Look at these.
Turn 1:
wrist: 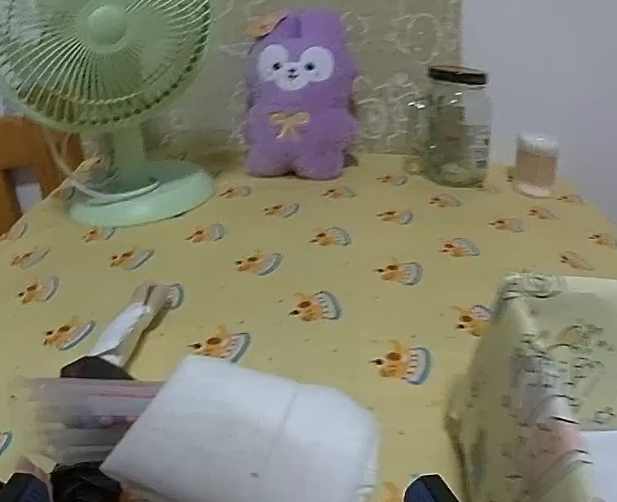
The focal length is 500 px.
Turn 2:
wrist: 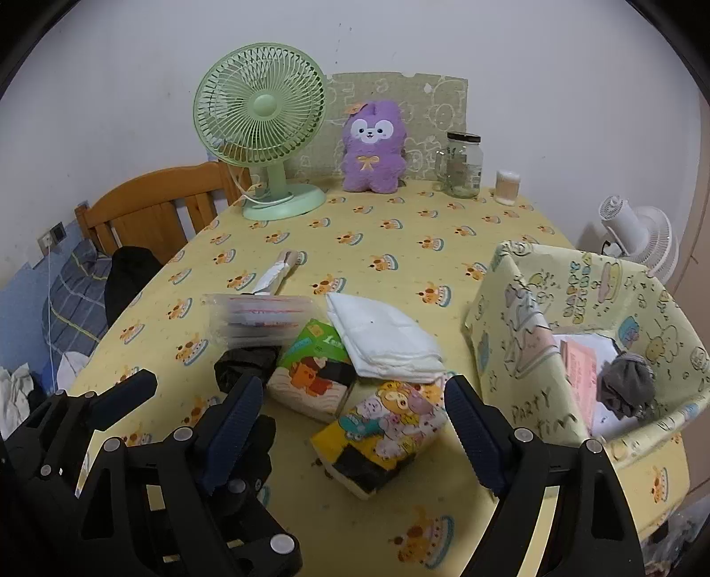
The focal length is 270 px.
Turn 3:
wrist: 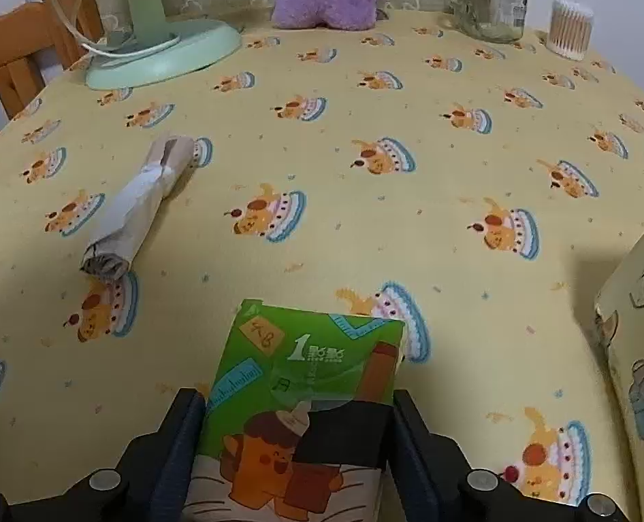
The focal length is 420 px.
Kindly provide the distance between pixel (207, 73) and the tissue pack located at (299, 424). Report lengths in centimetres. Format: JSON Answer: {"estimate_cm": 33.6}
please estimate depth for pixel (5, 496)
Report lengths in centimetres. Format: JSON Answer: {"estimate_cm": 10.3}
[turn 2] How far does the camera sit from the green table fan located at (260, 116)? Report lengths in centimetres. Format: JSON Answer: {"estimate_cm": 31.3}
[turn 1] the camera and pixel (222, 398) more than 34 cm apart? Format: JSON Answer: {"estimate": false}
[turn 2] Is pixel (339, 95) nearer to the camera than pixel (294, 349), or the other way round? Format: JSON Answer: {"estimate": "pixel (294, 349)"}
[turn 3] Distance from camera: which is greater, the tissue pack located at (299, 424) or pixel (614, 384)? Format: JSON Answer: {"estimate": "pixel (614, 384)"}
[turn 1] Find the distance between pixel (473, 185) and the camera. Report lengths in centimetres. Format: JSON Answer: {"estimate_cm": 60.2}
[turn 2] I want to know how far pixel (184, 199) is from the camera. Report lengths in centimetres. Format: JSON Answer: {"estimate_cm": 68.3}
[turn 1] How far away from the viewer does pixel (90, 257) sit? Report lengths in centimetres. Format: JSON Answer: {"estimate_cm": 43.8}
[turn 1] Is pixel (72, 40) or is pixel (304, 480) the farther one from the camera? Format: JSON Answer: {"estimate": "pixel (72, 40)"}
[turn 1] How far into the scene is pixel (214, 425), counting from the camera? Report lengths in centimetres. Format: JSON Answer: {"estimate_cm": 17.2}
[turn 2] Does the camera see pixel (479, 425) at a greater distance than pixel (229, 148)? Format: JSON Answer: {"estimate": false}
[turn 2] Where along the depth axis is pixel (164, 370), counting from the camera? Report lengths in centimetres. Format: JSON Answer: {"estimate_cm": 22.0}
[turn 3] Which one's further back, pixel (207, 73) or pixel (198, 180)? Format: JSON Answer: {"estimate": "pixel (207, 73)"}
